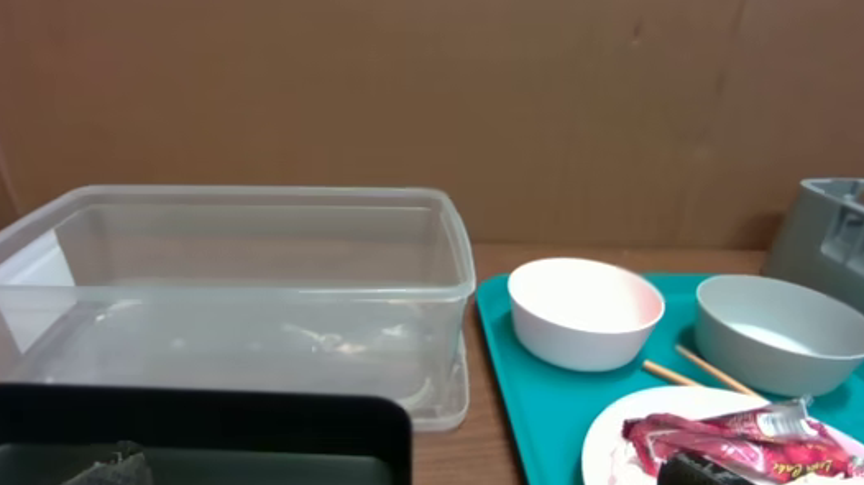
To drag the red wrapper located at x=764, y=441 toward the centre of the photo, which way should it be pulled, right or left?
left
If the arm reached for the image centre instead of the red wrapper, which way would it be off from the red wrapper, left or right?
left
